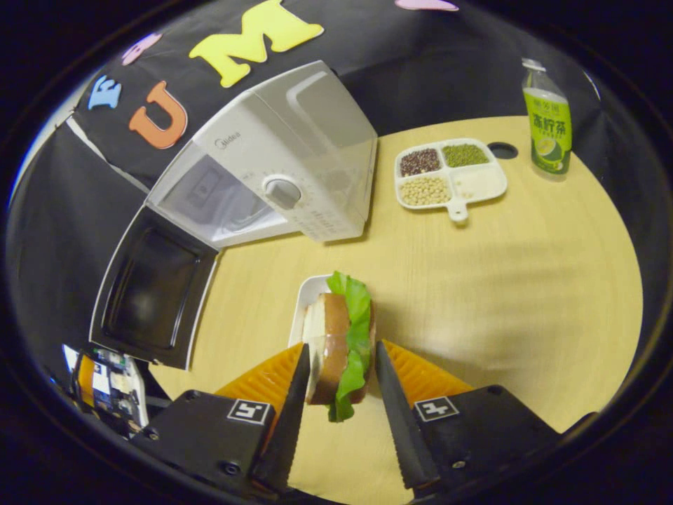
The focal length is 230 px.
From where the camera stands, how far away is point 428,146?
1.032ft

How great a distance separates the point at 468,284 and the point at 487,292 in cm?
2.4

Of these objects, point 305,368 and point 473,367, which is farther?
point 473,367

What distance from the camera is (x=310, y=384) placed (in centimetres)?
11.9

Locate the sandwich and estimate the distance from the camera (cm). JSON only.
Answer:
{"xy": [341, 344], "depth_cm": 12.0}

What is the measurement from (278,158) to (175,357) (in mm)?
489

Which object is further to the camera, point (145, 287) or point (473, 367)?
point (145, 287)

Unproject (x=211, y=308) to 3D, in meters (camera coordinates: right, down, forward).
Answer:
(-0.269, 0.136, 0.413)

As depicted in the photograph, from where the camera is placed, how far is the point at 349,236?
28.8 centimetres

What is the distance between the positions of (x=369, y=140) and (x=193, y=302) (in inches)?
20.67

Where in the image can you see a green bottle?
[547, 118]

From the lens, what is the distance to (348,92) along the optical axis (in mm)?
326

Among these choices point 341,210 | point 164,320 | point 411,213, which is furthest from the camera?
point 164,320

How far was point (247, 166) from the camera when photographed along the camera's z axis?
196 millimetres

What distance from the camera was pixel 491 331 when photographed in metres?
0.16

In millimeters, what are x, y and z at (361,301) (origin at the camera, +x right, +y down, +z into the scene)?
(16, 35, 137)

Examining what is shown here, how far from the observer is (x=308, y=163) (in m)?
0.20

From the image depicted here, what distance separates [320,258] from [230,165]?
19.5 cm

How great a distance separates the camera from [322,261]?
12.76 inches
